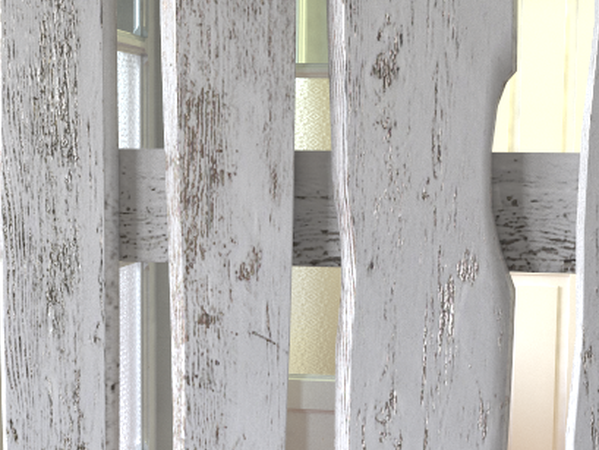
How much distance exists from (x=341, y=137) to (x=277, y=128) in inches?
2.6

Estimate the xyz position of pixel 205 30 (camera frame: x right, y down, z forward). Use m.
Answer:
(-0.10, -0.20, 1.32)

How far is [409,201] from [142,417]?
63.3 inches

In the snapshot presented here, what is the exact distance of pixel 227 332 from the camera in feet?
4.38

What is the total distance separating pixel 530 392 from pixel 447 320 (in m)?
3.56

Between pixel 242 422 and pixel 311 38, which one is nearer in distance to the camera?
pixel 242 422

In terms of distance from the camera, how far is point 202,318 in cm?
134

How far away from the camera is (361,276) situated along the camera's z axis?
131cm

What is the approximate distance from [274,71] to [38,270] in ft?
1.08

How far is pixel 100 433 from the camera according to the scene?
137 centimetres

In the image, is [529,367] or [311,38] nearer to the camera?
[311,38]

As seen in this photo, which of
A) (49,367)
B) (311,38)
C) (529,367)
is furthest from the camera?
(529,367)

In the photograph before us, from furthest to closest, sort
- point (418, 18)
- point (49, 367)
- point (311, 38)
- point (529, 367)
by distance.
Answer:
point (529, 367)
point (311, 38)
point (49, 367)
point (418, 18)

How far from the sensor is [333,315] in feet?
12.1

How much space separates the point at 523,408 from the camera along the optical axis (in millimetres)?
4762

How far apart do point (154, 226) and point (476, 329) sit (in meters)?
0.35

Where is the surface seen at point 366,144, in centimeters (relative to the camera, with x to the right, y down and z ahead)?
(7, -8, 130)

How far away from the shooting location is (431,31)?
1.28 meters

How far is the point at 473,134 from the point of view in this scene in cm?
128

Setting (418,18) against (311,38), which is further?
(311,38)

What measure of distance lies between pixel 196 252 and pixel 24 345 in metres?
0.22

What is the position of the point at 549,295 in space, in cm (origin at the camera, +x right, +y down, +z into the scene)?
(91, 26, 472)

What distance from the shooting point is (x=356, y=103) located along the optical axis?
130cm
